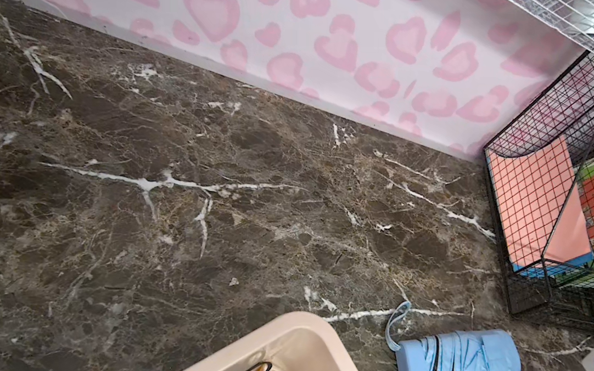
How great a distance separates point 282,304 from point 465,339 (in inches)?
8.70

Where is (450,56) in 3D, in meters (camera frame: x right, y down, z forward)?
(0.227, -0.173, 0.540)

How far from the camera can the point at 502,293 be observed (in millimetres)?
498

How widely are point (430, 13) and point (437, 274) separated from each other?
1.074 ft

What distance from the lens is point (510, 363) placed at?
1.273ft

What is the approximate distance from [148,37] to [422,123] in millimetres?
429

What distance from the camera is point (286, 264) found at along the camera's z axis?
43.1 cm

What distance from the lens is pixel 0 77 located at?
0.46 metres

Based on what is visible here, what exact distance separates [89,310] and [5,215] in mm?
118

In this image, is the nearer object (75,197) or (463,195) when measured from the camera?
(75,197)

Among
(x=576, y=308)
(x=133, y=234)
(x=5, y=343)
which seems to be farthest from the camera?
(x=576, y=308)

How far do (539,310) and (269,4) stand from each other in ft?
1.84

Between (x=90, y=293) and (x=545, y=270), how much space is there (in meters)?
0.53

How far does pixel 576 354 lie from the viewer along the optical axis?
0.48 meters

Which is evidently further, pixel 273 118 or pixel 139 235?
pixel 273 118

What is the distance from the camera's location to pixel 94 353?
33.8 centimetres

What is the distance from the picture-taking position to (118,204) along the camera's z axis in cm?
41.8

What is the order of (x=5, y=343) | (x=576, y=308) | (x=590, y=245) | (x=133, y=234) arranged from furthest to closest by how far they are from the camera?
(x=576, y=308), (x=590, y=245), (x=133, y=234), (x=5, y=343)

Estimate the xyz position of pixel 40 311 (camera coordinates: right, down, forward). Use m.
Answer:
(-0.225, 0.107, 0.346)

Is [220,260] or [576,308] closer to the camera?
[220,260]

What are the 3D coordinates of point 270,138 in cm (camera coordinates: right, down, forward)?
(-3.3, -5.7, 52.8)

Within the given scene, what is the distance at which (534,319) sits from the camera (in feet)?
1.60

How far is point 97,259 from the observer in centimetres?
38.2
